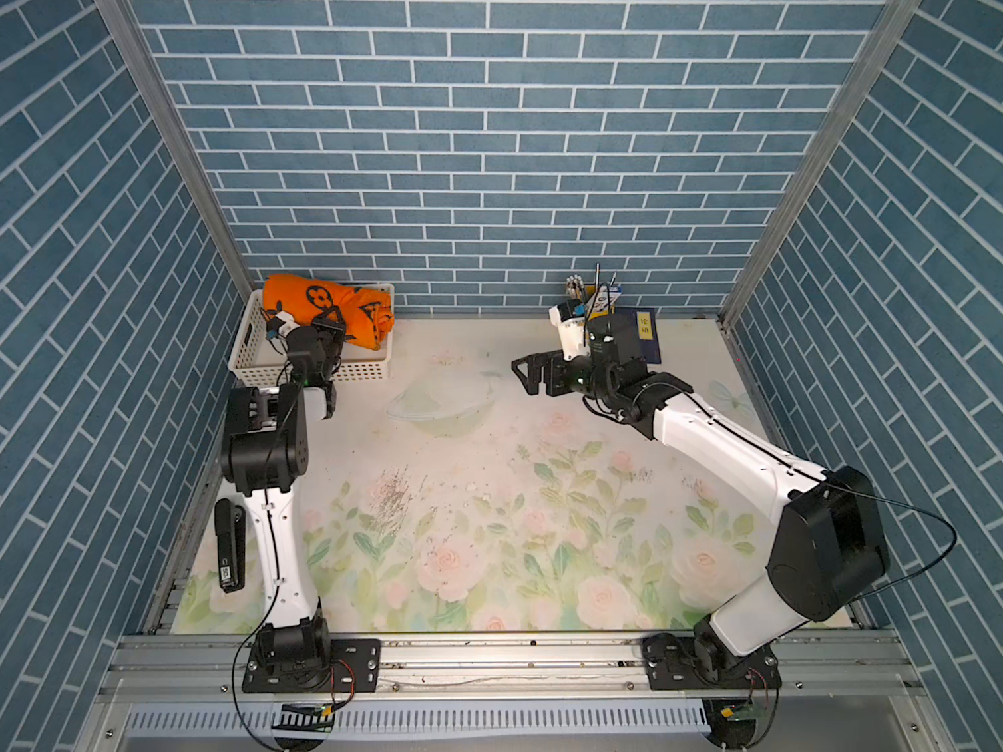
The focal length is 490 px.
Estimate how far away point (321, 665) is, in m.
0.688
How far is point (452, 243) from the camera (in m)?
1.102
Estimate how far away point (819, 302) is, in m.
0.943
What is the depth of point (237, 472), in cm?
60.5
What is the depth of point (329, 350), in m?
0.958
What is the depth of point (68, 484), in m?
0.673
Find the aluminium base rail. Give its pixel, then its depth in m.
(138, 667), 0.761 m
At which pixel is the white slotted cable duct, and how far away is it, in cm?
(432, 720), 71.0 cm
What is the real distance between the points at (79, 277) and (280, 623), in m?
0.557
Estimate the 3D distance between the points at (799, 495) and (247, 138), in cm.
101.3
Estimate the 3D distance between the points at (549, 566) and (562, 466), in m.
0.198
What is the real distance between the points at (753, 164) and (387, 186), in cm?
72.6
